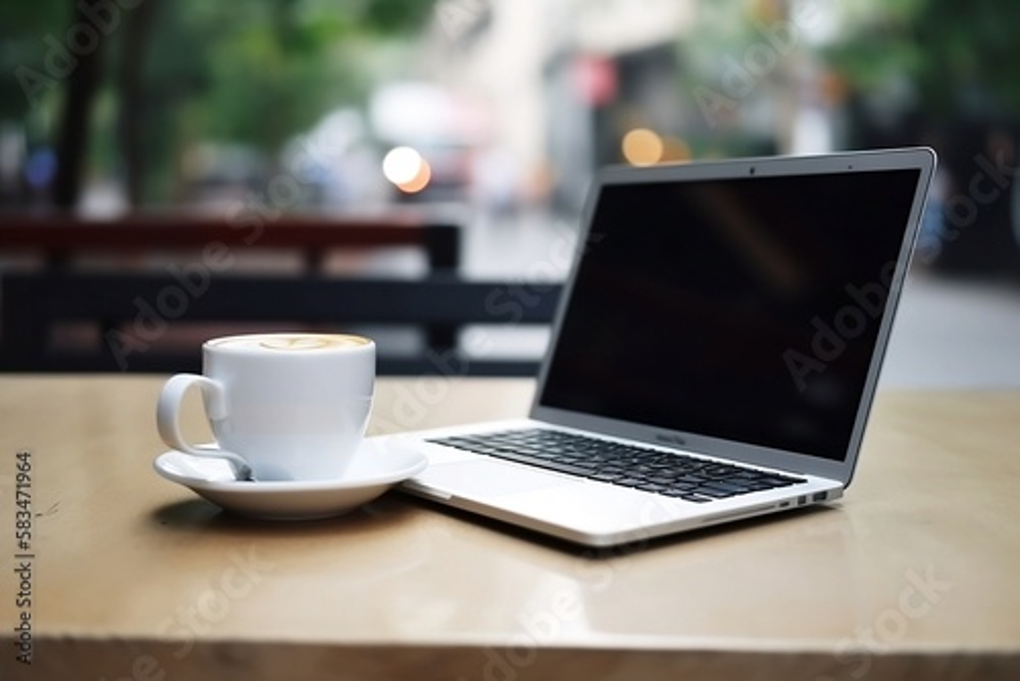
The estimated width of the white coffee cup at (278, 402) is 81 mm.
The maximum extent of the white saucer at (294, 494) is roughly 144 mm.
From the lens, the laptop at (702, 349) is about 1151 mm away.
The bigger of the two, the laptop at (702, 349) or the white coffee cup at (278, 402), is the laptop.
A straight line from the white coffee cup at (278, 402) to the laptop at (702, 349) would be 301 mm long.
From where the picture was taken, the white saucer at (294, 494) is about 959 mm away.
